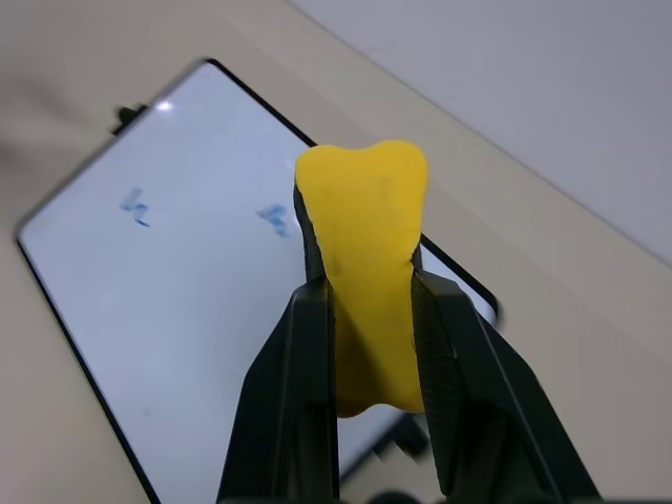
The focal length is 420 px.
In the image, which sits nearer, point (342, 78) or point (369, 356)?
point (369, 356)

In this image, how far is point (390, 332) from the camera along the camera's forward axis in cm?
9.5

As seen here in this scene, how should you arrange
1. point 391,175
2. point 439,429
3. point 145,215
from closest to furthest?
point 439,429 < point 391,175 < point 145,215

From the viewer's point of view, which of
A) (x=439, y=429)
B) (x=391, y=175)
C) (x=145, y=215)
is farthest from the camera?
(x=145, y=215)

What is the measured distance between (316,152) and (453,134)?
0.223 m

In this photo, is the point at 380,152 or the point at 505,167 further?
the point at 505,167

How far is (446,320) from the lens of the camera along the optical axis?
7.3cm

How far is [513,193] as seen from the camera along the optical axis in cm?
28.5

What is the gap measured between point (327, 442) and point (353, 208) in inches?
2.19

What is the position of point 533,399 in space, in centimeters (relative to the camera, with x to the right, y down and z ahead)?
(3.2, 2.3, 6.4)

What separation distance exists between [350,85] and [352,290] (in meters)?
0.273

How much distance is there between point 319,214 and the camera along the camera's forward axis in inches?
4.11

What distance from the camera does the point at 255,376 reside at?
6.8cm

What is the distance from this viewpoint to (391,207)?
4.03 inches

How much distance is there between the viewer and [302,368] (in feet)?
0.219

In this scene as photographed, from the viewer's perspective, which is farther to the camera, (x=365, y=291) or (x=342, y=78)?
(x=342, y=78)

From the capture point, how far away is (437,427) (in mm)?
77

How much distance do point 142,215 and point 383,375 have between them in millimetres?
236

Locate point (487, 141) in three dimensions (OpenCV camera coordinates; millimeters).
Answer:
(114, -80, 299)

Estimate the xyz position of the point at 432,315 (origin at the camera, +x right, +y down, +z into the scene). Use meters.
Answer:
(0.019, 0.012, 0.080)

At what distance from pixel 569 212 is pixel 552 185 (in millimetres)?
22

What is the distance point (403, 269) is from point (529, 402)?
4.1 centimetres

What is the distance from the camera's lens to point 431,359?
7.9cm
